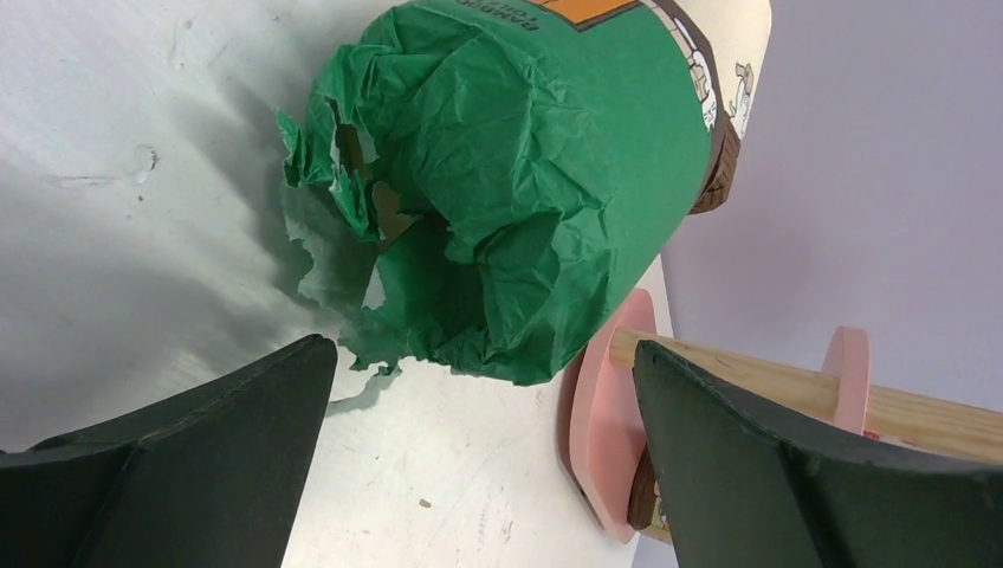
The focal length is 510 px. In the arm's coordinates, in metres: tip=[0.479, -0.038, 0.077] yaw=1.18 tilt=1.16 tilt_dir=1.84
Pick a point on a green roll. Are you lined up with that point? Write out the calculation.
Green roll: at (531, 107)
Going straight down, the gripper lands at: (472, 346)
Gap right in the image ~ -0.001 m
Gap up in the image ~ 0.066 m
Image right, in the arm's axes = (cos(yaw), sin(yaw)) = (cos(1.18), sin(1.18)) = (0.381, 0.925)
Image up, in the arm's axes = (-sin(yaw), cos(yaw)) = (-0.925, 0.381)
Move = gap right * image right + gap up * image up = -0.001 * (0.381, 0.925) + 0.066 * (-0.925, 0.381) = (-0.061, 0.024) m
Target = tip + move = (0.479, -0.038) + (-0.061, 0.024) = (0.418, -0.014) m
Distance to move = sqrt((-0.061)**2 + 0.024**2) = 0.066 m
Lined up (within 0.02 m)? 0.066 >= 0.02, so no
